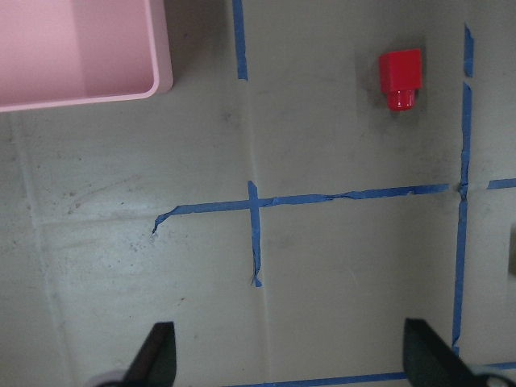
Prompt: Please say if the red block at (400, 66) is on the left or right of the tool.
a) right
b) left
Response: a

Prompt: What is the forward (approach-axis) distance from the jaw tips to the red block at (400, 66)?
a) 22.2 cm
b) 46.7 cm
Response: a

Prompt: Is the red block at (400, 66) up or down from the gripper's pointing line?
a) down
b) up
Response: b

